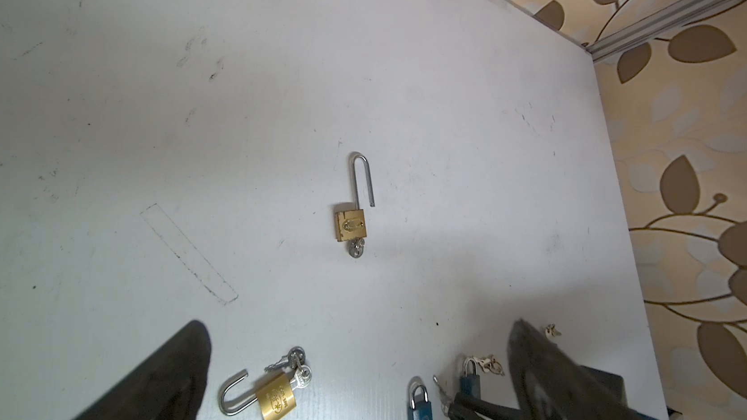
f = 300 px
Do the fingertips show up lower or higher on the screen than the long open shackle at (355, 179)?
lower
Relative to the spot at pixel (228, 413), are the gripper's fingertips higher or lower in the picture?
higher
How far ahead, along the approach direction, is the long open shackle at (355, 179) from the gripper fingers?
8 inches
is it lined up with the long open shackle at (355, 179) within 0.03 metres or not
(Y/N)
N
